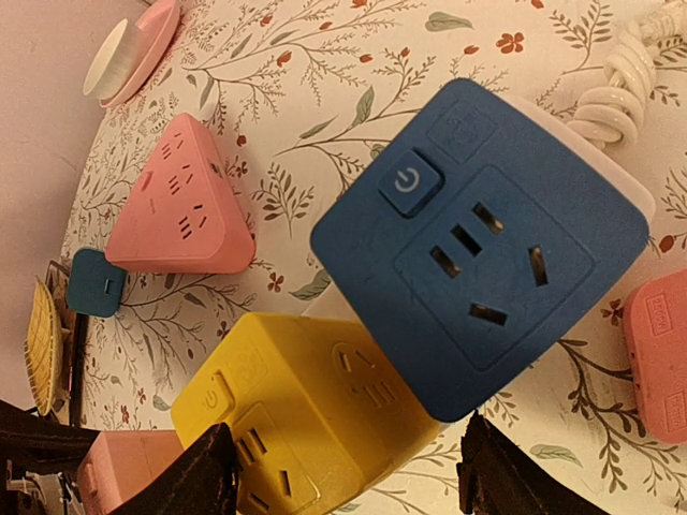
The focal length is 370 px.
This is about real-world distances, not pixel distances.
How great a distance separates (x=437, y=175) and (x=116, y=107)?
57.9 centimetres

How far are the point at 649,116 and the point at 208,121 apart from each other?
1.039 feet

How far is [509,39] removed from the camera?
0.536 ft

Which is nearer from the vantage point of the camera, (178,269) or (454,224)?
(454,224)

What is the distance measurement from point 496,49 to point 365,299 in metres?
0.168

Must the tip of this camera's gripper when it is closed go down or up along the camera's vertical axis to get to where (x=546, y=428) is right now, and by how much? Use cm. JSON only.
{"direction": "down", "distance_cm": 2.0}

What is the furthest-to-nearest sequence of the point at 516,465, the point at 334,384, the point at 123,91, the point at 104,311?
the point at 123,91
the point at 104,311
the point at 334,384
the point at 516,465

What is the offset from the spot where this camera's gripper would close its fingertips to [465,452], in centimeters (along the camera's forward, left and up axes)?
(-0.1, -3.4, -0.5)

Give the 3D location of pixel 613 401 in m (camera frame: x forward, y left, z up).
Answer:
(0.112, -0.108, -0.059)

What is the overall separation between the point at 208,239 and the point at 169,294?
99 mm

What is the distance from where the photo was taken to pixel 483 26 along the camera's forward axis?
0.567 ft

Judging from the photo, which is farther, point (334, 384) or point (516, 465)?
point (334, 384)

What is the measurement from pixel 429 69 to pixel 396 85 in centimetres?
2.2

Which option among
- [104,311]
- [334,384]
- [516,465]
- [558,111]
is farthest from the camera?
[104,311]

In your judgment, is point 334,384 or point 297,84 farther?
point 297,84

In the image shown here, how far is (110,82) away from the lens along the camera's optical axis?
36.5cm

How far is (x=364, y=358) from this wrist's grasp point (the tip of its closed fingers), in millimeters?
27

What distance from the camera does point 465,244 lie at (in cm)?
7.1

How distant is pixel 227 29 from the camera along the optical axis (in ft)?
1.055

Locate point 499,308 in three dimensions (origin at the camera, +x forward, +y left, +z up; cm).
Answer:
(6.5, -2.9, -1.0)

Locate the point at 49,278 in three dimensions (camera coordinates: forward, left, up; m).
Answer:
(0.455, 0.474, -0.037)

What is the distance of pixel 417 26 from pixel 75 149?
61.8 cm

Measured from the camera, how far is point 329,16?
9.51 inches

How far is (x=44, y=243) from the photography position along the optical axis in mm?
501

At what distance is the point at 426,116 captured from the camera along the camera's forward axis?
0.267 ft

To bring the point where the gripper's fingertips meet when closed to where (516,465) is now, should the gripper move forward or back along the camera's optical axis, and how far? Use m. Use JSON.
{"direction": "back", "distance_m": 0.029}

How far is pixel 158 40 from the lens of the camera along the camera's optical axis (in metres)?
0.368
